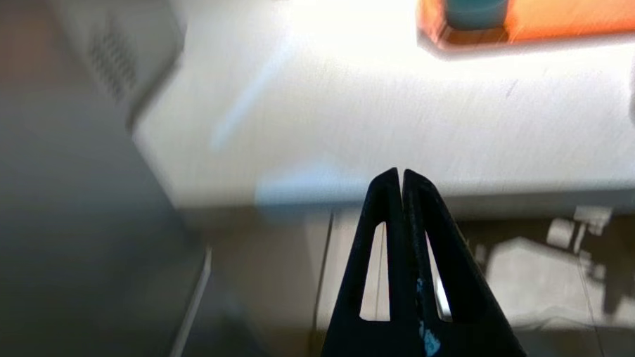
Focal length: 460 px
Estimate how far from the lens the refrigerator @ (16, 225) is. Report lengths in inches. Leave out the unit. 12.2
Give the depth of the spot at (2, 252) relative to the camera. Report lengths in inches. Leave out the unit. 11.8
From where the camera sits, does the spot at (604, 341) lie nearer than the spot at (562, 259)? Yes.
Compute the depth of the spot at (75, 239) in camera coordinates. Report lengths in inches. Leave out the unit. 13.9
